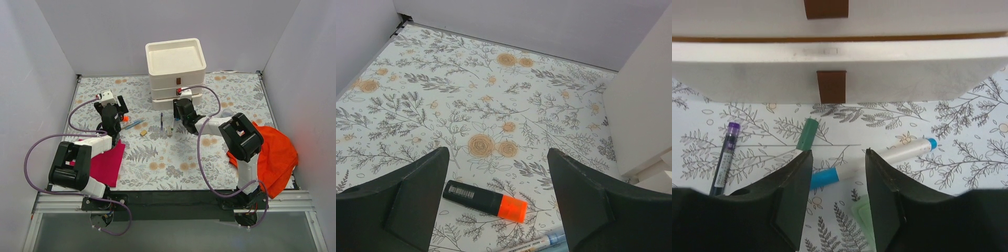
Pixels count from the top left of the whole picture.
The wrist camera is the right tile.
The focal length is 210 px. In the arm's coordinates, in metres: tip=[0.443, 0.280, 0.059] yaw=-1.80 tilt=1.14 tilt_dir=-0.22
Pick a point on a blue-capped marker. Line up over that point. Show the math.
Blue-capped marker: pixel (904, 151)
Spot straight below the gripper: (840, 161)
Offset right in the picture ≈ 0.058 m
Offset up in the picture ≈ 0.007 m
Picture right, in the arm's axes = (cos(yaw), sin(yaw)) = (cos(-1.80), sin(-1.80)) = (-0.227, -0.974)
Picture up, in the arm's axes = (-sin(yaw), cos(yaw)) = (0.974, -0.227)
Move = offset right × picture right + offset up × picture up = 0.058 × (-0.227, -0.974) + 0.007 × (0.974, -0.227) = (-0.006, -0.058) m
Goal = tip + move = (0.443, 0.280) + (-0.006, -0.058) = (0.437, 0.222) m
Length of the move = √((-0.006)² + (-0.058)²) = 0.058 m
Lined up to begin with (within 0.02 m)? 0.058 ≥ 0.02, so no
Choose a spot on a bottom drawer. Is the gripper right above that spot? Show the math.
Bottom drawer: pixel (830, 65)
Spot straight below the gripper: (840, 161)
Offset right in the picture ≈ -0.004 m
Offset up in the picture ≈ 0.054 m
Picture right, in the arm's axes = (cos(yaw), sin(yaw)) = (cos(-1.80), sin(-1.80)) = (-0.227, -0.974)
Picture up, in the arm's axes = (-sin(yaw), cos(yaw)) = (0.974, -0.227)
Move = offset right × picture right + offset up × picture up = -0.004 × (-0.227, -0.974) + 0.054 × (0.974, -0.227) = (0.054, -0.008) m
Goal = tip + move = (0.443, 0.280) + (0.054, -0.008) = (0.497, 0.272) m
Length of the move = √(0.054² + (-0.008)²) = 0.055 m
Lined up (within 0.02 m)? 0.055 ≥ 0.02, so no
